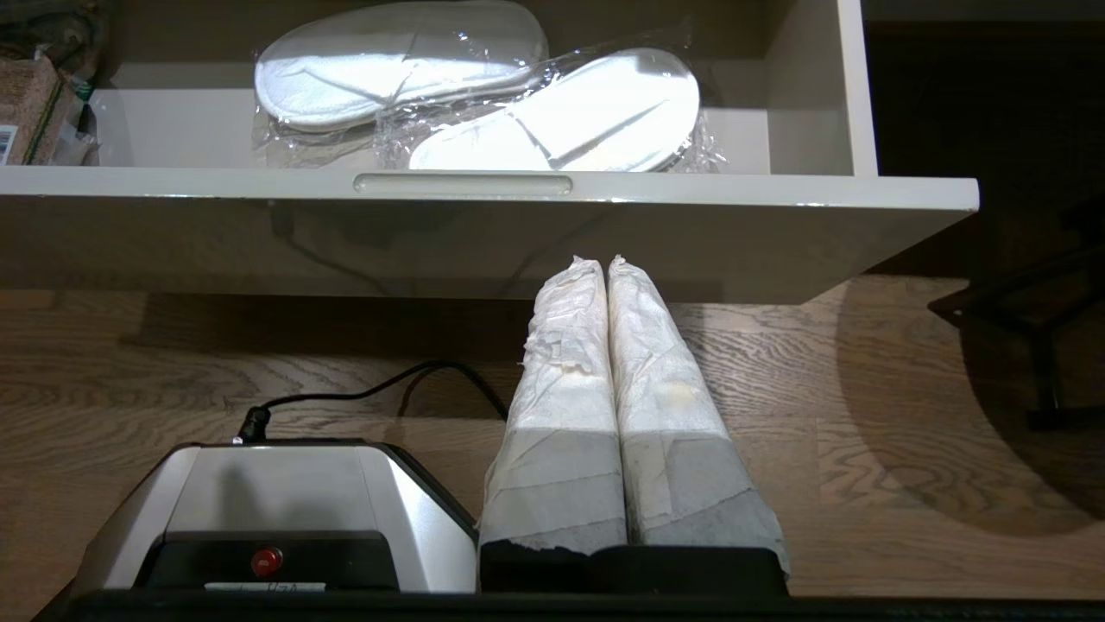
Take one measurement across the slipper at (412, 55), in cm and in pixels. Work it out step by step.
Actual span ~ 27.1 cm
Endpoints: (255, 90), (540, 27)
Span in the image = sqrt((540 - 255)**2 + (90 - 27)**2) = 292 px
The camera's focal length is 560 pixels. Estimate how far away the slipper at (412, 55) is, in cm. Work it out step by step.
Depth = focal length * actual span / span in the image = 560 * 27.1 / 292 = 52.0 cm
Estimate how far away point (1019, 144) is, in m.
0.938
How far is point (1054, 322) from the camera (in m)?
0.855
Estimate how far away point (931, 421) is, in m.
0.854
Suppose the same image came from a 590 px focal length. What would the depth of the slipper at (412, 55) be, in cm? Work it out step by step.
Depth = focal length * actual span / span in the image = 590 * 27.1 / 292 = 54.8 cm
